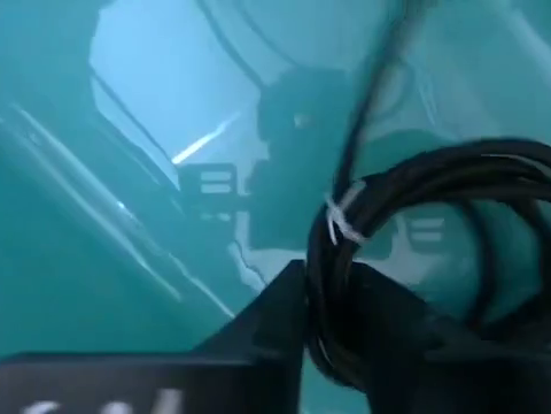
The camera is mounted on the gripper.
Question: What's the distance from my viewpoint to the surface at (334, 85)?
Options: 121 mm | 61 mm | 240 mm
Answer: 121 mm

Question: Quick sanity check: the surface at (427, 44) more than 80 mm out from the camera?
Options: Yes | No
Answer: Yes

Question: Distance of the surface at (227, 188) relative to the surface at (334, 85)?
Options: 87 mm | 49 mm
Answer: 49 mm

